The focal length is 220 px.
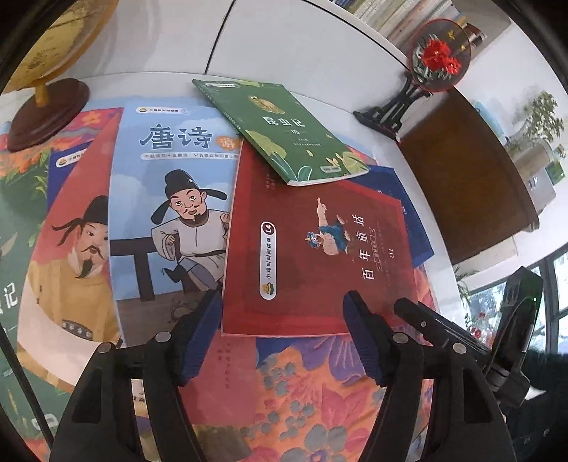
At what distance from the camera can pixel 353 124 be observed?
0.382 metres

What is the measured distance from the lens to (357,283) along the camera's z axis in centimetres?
18.2

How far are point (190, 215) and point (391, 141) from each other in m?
0.504

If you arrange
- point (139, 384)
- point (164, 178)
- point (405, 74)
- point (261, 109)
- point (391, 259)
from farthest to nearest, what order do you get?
point (405, 74) → point (261, 109) → point (391, 259) → point (164, 178) → point (139, 384)

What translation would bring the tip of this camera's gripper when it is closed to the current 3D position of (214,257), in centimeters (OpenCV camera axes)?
(-4.2, -2.2, 0.2)

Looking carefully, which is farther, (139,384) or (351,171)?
(351,171)

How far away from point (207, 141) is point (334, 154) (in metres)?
0.160

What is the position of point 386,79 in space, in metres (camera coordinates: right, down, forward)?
(0.214, -0.320, 0.322)

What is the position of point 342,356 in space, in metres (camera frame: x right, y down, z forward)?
(0.051, 0.102, 0.160)

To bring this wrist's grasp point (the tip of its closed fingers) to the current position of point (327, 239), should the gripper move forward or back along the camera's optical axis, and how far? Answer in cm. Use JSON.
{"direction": "forward", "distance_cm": 5.4}

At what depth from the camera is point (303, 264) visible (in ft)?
0.528

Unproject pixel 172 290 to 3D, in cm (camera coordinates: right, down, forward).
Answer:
(-6.3, 3.1, 11.2)

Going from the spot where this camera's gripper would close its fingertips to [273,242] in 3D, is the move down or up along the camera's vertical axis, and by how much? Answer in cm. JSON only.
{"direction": "up", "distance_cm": 3.1}

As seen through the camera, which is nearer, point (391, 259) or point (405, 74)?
point (391, 259)

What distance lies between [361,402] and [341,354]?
0.058m

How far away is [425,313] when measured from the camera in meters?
0.155

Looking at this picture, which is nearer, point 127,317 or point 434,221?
point 127,317

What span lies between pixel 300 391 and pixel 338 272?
0.333ft

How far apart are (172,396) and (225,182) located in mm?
147

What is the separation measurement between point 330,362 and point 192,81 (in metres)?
0.360

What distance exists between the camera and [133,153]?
0.430 feet

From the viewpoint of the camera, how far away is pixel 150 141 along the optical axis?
0.468 ft

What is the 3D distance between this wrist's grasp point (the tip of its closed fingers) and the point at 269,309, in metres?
0.014

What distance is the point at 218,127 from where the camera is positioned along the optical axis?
187mm

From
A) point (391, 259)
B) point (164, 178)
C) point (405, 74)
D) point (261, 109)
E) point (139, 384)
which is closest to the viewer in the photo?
point (139, 384)

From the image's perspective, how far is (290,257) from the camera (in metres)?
0.158

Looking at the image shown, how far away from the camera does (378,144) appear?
39.7 cm
